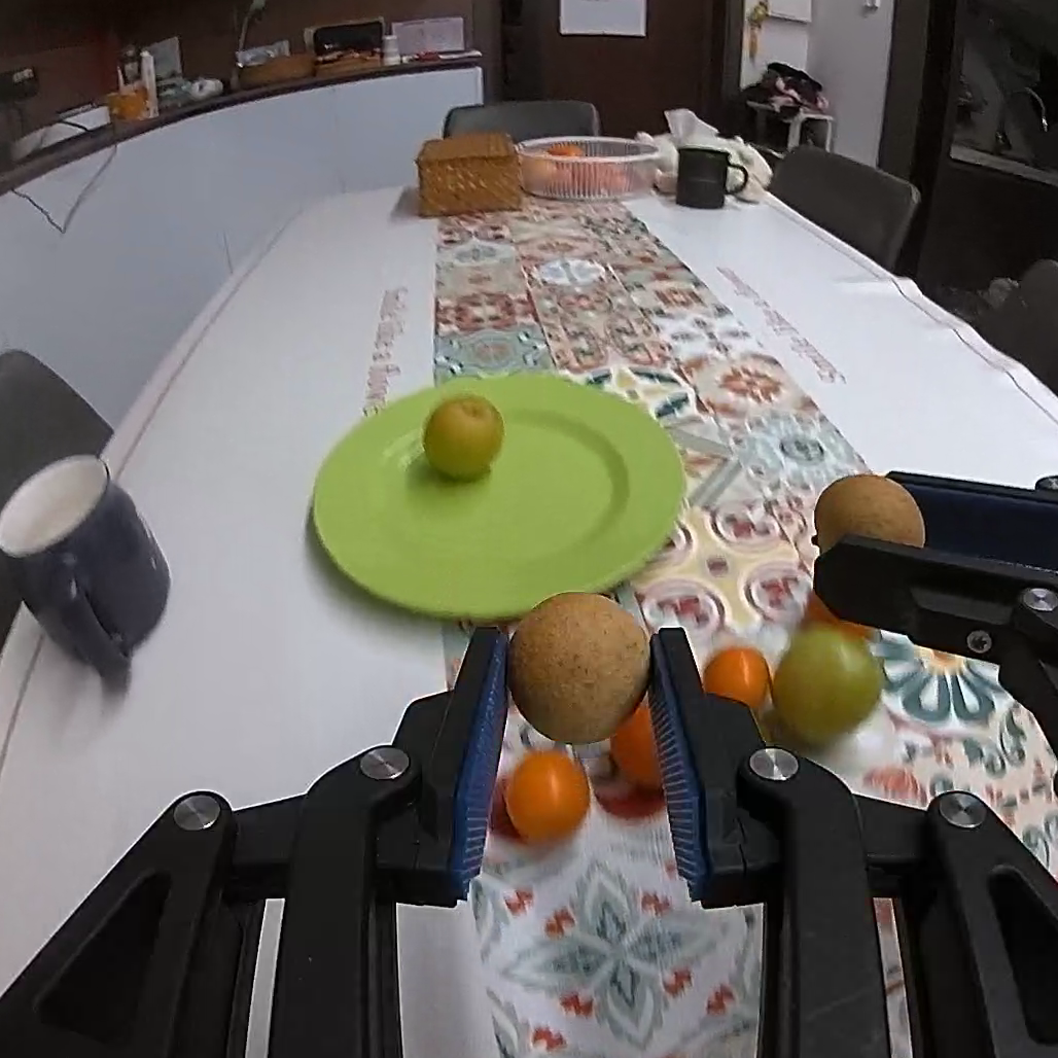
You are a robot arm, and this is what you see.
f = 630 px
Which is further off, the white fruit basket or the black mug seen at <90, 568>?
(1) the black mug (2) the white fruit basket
(2)

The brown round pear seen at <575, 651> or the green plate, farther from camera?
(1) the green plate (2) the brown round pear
(1)

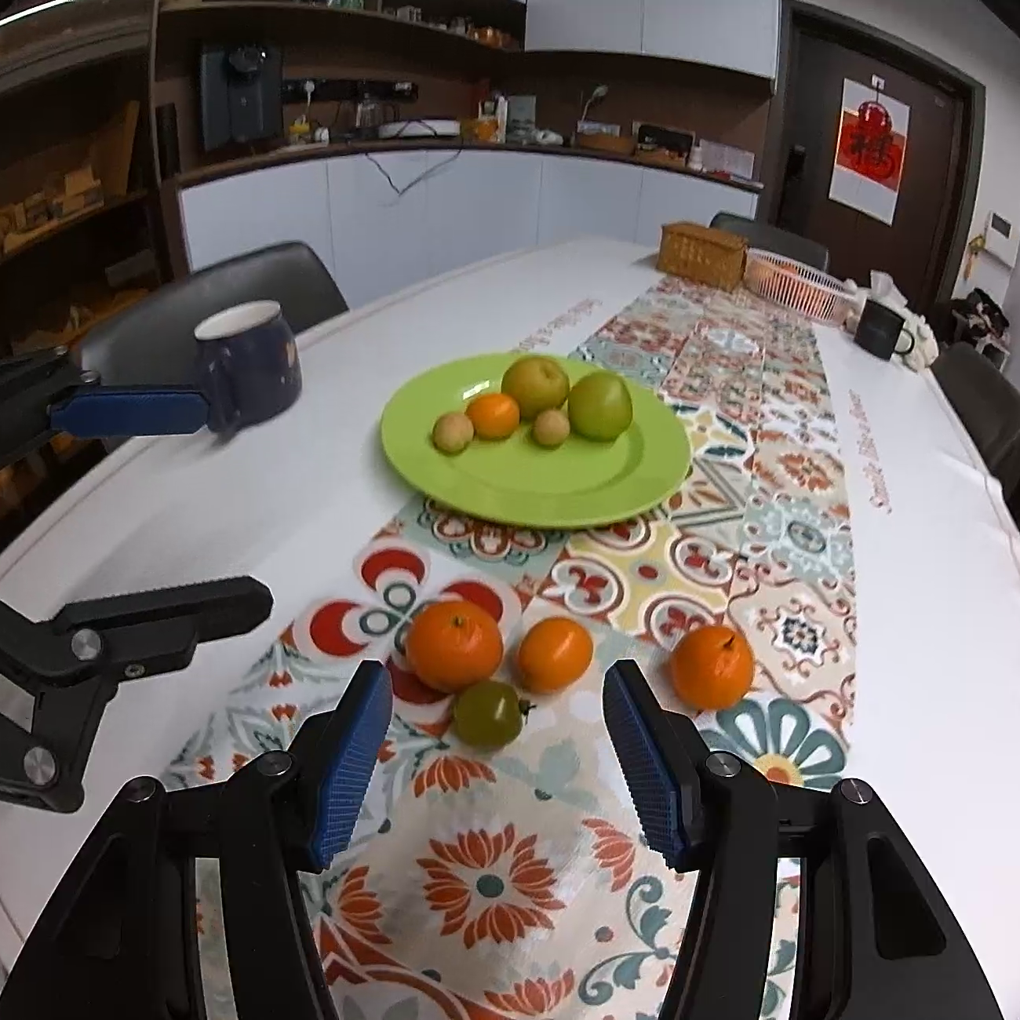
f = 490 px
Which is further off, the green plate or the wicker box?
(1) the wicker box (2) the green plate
(1)

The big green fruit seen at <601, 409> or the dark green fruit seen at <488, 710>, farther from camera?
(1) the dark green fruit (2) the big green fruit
(2)

